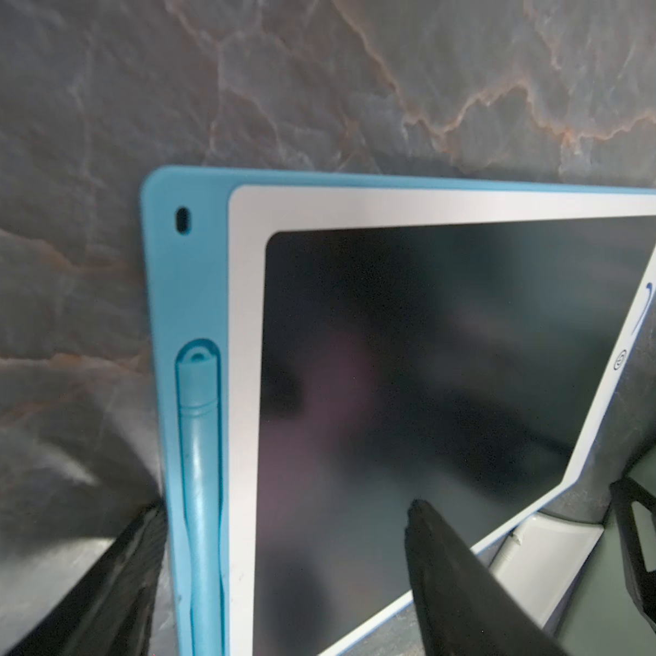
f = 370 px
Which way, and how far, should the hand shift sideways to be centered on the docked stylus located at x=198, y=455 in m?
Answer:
left by 0.020 m
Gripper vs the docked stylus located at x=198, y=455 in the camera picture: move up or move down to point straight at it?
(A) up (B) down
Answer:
A
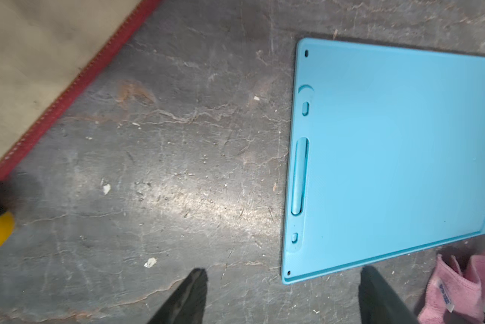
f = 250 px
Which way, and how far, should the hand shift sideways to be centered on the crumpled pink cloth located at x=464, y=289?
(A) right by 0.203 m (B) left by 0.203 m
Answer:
A
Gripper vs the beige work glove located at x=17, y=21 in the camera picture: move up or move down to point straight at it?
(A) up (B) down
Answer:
A
